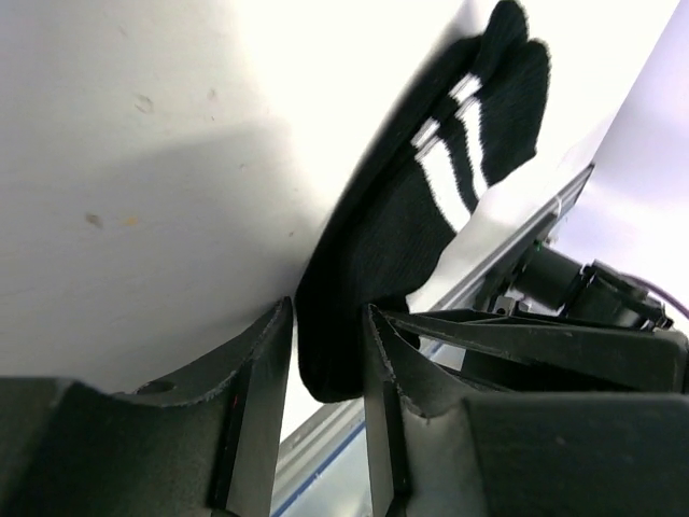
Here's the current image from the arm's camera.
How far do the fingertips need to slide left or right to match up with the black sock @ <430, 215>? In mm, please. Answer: 41 mm to the right, approximately.
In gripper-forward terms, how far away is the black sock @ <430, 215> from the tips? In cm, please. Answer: 4.4 cm from the fingertips.
